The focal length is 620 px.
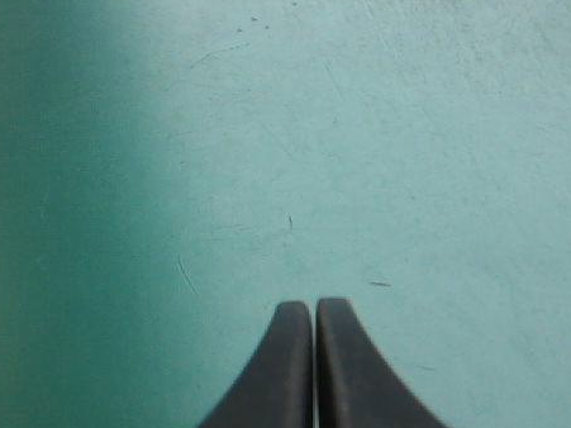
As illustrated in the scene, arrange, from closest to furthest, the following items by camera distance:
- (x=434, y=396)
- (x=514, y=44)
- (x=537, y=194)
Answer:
(x=434, y=396)
(x=537, y=194)
(x=514, y=44)

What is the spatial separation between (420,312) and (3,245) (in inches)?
7.43

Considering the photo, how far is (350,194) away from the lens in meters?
0.309

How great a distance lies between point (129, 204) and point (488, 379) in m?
0.179

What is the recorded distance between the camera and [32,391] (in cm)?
25.4

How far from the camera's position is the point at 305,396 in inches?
3.54

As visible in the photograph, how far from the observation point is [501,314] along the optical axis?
276 mm

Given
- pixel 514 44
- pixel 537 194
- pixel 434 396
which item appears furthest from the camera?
pixel 514 44

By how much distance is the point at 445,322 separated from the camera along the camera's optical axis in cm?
27.3

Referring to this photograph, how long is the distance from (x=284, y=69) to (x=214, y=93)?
1.72 inches

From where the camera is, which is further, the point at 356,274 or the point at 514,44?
the point at 514,44

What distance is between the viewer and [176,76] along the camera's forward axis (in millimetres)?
350

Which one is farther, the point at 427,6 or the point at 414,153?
the point at 427,6

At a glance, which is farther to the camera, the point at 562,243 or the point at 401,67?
the point at 401,67

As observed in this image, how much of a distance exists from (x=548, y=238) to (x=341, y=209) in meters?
0.100

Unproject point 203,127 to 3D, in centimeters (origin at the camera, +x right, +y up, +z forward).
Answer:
(-4.3, 4.6, 33.0)

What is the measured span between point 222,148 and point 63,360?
0.125m

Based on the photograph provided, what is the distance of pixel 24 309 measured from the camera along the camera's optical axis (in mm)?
273

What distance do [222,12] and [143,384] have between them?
231mm

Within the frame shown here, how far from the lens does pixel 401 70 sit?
359 millimetres

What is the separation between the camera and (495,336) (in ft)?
0.887

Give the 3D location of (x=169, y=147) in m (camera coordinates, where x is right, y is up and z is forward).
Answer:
(-0.060, 0.034, 0.322)

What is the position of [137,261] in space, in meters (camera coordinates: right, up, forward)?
(-0.066, -0.021, 0.286)
